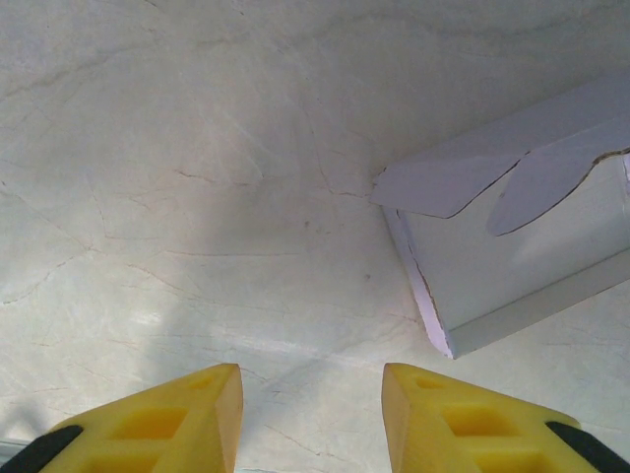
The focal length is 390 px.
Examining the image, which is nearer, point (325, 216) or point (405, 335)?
point (325, 216)

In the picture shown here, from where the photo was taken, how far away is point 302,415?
11.82 inches

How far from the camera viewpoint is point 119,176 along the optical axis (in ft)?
0.81

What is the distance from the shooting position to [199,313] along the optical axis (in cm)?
27.2

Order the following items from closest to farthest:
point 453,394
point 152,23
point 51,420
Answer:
point 453,394
point 152,23
point 51,420

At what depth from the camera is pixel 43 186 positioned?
241mm

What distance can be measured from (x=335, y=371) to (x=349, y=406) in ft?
0.11

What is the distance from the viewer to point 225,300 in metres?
0.27

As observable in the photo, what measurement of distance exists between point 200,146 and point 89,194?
7.7cm

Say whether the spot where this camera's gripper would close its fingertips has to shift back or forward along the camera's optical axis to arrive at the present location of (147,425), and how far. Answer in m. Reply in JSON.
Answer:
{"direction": "back", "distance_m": 0.021}

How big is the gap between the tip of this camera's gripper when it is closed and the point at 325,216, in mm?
187

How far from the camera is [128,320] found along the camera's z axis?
0.871ft

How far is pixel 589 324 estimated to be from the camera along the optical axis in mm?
325

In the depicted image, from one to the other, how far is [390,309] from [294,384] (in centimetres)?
9.2

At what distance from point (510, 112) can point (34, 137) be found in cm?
31.9

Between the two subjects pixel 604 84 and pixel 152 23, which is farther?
pixel 604 84

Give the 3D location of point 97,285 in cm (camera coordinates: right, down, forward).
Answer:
(-14.2, 3.2, 25.8)

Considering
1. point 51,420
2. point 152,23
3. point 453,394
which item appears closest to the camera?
point 453,394

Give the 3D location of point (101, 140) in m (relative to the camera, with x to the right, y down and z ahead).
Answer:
(-0.131, -0.061, 0.241)

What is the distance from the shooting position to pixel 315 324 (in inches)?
11.30

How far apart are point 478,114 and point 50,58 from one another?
0.921 ft

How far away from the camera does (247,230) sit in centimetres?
26.6

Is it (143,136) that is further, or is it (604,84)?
(604,84)

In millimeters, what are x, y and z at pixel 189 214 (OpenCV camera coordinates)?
(-80, -16, 258)

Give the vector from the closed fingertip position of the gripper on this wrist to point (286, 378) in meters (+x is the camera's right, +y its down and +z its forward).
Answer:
(-0.018, 0.072, 0.199)

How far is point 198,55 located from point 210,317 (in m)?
0.17

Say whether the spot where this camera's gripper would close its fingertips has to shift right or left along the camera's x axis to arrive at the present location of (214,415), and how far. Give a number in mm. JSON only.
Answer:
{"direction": "left", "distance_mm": 18}
